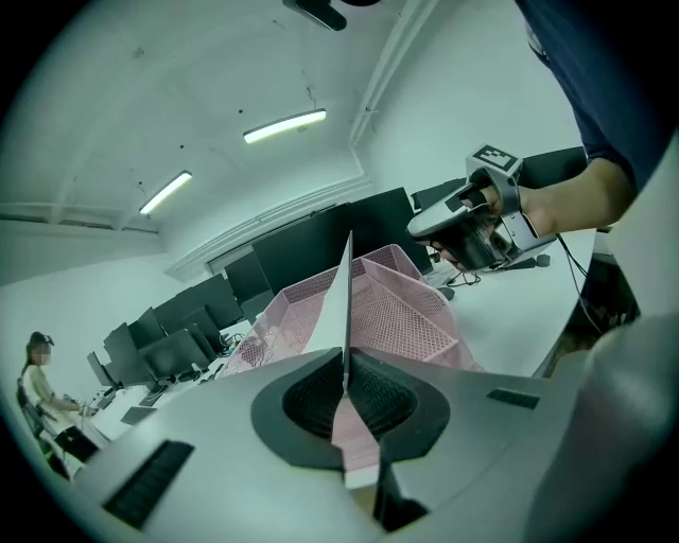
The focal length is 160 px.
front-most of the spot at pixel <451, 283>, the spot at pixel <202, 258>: spot at pixel <451, 283>
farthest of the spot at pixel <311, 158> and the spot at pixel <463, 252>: spot at pixel <311, 158>
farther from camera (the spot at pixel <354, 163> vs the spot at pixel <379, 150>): spot at pixel <354, 163>
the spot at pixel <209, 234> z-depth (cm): 273
